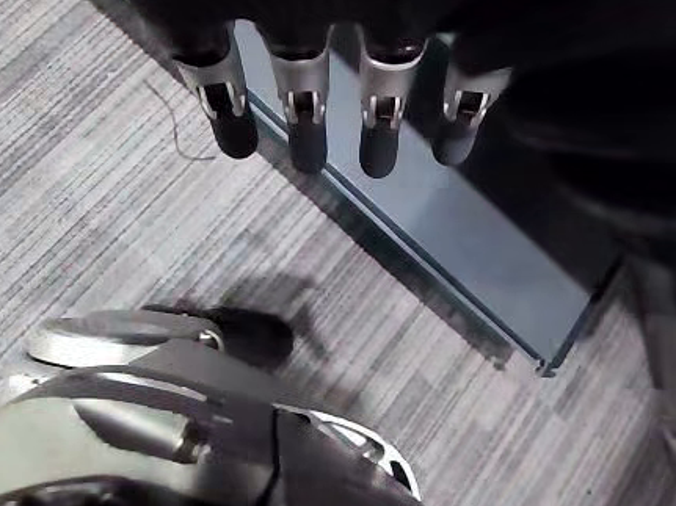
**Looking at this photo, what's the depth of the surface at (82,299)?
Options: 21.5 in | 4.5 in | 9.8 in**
21.5 in

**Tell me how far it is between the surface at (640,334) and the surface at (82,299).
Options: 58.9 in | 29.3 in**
29.3 in

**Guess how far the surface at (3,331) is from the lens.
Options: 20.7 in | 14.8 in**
20.7 in

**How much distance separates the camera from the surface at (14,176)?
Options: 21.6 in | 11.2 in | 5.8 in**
21.6 in

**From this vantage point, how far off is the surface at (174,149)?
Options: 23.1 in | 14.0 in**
23.1 in

